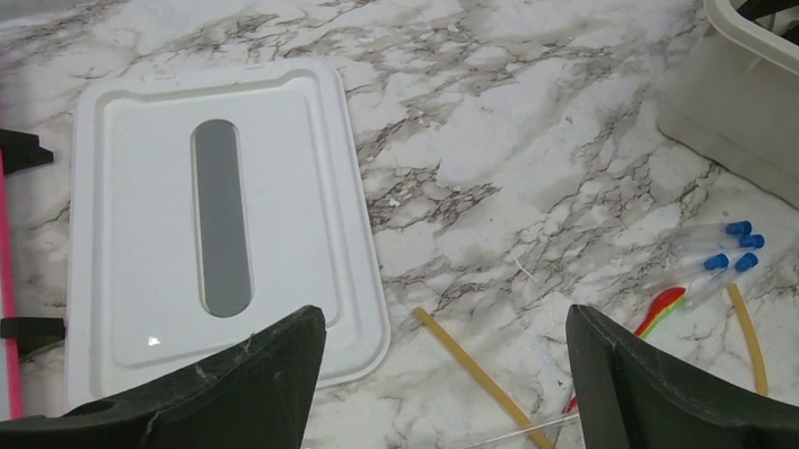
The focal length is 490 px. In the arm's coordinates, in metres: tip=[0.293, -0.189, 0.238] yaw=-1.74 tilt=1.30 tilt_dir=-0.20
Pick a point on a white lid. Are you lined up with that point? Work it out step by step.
White lid: at (222, 227)
Where the gripper would land, going straight down: (428, 409)
Offset right in the image: about -0.160 m
Offset up in the image: about 0.129 m
Image right, in the arm's axes = (cos(yaw), sin(yaw)) = (cos(-1.74), sin(-1.74)) = (-0.168, -0.986)
Image up, in the arm's axes = (-sin(yaw), cos(yaw)) = (0.986, -0.168)
Move = offset right * image right + offset up * image up = -0.160 * (-0.168, -0.986) + 0.129 * (0.986, -0.168) = (0.154, 0.136) m
New position = tip + move = (0.293, -0.189) + (0.154, 0.136) = (0.447, -0.053) m
Length of the move = sqrt(0.154^2 + 0.136^2) = 0.205 m
Lined up (within 0.02 m)? 0.205 >= 0.02, so no
